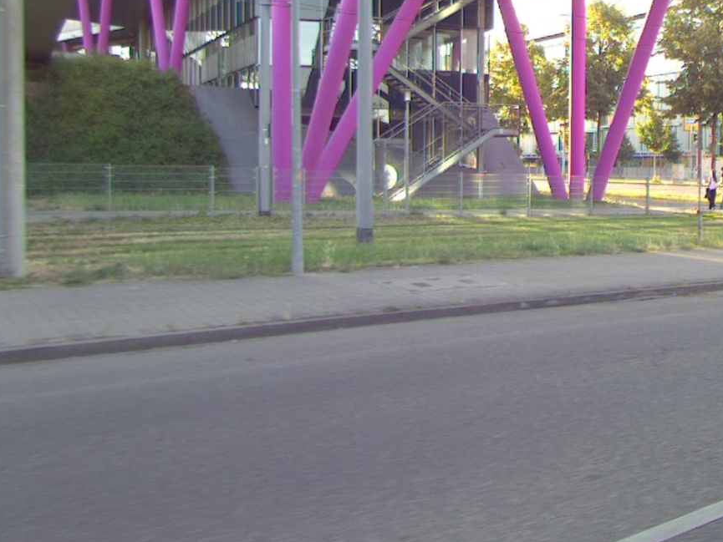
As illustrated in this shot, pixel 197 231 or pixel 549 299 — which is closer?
pixel 549 299

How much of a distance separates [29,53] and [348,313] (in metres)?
35.1

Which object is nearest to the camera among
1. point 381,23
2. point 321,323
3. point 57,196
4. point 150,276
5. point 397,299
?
point 321,323

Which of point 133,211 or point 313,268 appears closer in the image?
point 313,268

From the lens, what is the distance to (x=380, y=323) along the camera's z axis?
9186 mm

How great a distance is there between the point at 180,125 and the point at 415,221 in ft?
52.6

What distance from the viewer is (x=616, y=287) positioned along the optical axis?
1106 cm

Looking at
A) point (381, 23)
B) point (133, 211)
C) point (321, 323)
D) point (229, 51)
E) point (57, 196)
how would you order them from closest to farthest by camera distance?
point (321, 323) → point (133, 211) → point (57, 196) → point (381, 23) → point (229, 51)

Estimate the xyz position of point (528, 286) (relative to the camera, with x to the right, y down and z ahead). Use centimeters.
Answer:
(228, 21, 1113)

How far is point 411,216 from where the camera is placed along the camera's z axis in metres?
25.0

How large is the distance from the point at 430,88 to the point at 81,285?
30.7m

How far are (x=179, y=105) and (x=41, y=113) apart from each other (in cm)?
543

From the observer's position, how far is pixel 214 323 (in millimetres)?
8798

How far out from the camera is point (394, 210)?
25861 millimetres

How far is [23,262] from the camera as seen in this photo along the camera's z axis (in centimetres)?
1437

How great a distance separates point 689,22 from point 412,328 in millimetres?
42184

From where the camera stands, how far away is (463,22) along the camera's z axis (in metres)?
39.4

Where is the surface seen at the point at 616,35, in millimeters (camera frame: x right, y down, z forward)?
(16411, -14599, 50544)

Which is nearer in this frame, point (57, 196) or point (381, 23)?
point (57, 196)

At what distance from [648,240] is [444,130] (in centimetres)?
2124

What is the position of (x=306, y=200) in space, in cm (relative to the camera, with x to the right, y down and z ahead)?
(-180, -231, 2872)

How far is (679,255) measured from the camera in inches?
562

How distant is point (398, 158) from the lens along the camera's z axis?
35.8m
